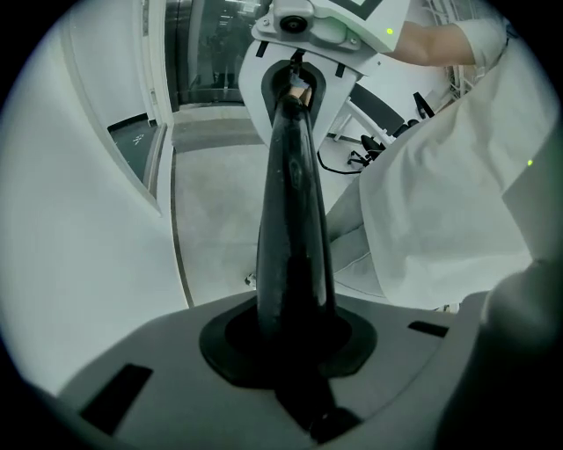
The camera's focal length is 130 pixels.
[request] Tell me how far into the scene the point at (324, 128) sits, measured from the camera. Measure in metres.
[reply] 0.111 m
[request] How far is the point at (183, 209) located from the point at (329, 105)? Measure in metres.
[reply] 1.166 m
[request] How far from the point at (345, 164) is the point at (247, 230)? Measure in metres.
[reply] 1.728 m
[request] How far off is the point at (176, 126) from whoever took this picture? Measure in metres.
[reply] 1.007 m
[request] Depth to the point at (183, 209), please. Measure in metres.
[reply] 0.907 m
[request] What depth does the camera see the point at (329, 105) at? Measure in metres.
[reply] 0.092 m
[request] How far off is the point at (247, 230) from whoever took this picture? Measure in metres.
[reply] 1.011 m
